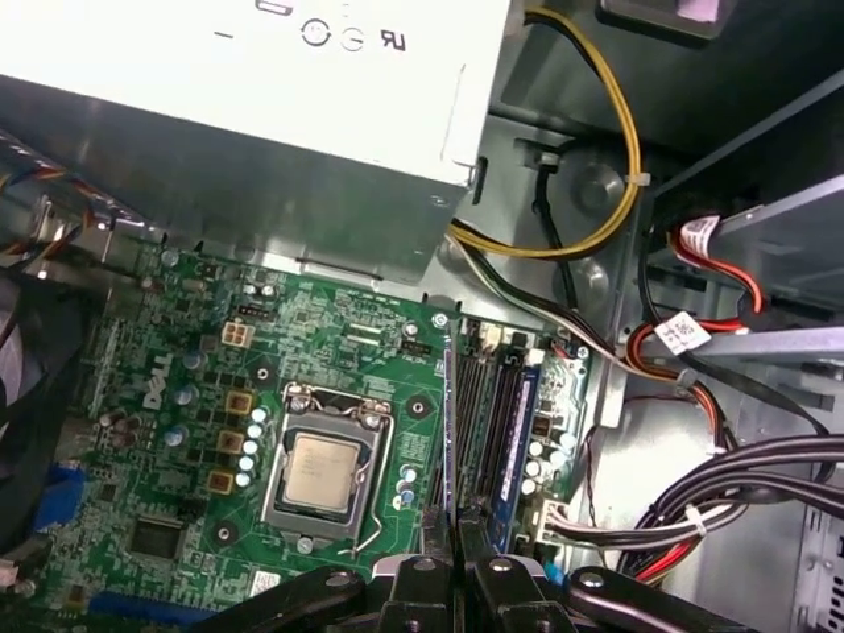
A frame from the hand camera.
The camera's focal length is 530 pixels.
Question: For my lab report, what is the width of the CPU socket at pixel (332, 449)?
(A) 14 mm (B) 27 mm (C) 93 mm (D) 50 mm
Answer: (D)

